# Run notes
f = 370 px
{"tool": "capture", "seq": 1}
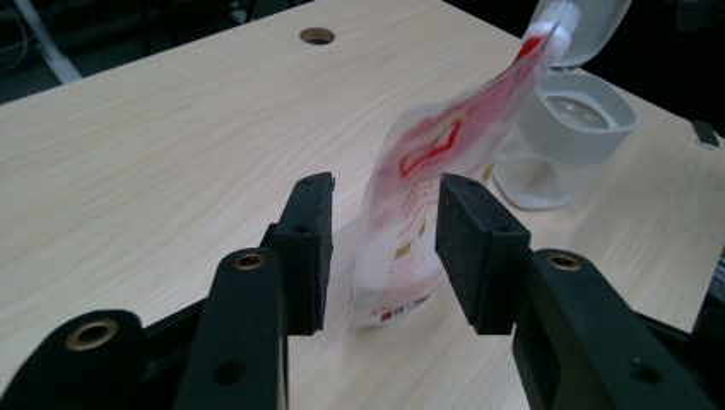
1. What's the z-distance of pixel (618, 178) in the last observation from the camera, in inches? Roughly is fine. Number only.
16
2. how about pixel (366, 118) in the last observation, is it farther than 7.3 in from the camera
Yep
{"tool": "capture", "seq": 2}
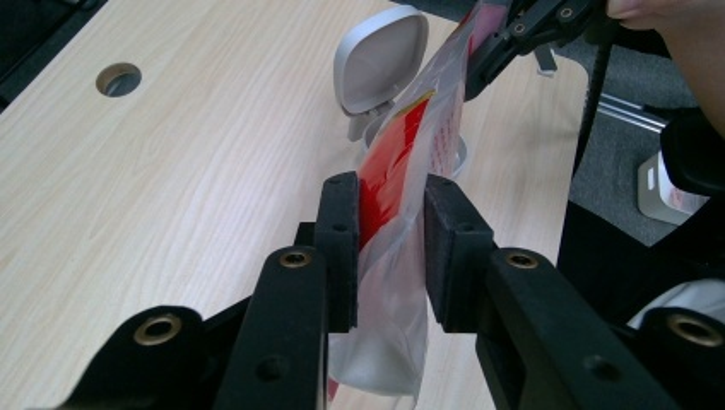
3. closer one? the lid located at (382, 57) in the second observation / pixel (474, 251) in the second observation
pixel (474, 251) in the second observation
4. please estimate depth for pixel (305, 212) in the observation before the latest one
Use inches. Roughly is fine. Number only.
3
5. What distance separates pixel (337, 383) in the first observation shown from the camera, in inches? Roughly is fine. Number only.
10
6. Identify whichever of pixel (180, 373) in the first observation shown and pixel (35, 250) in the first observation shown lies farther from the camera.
pixel (35, 250) in the first observation shown
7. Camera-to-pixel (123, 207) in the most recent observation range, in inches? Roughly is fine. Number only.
14
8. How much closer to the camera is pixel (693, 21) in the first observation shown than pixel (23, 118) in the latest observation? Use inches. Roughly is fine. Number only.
5
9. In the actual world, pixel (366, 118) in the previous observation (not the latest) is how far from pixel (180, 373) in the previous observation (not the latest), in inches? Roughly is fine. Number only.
15
